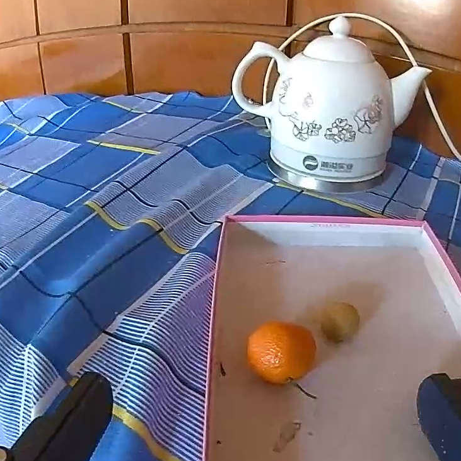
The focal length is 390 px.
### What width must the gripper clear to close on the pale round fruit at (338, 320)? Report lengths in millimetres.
27 mm or so.

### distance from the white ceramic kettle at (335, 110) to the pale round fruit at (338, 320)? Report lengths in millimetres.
Straight line: 240 mm.

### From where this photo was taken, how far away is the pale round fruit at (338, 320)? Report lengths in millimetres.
256 mm or so.

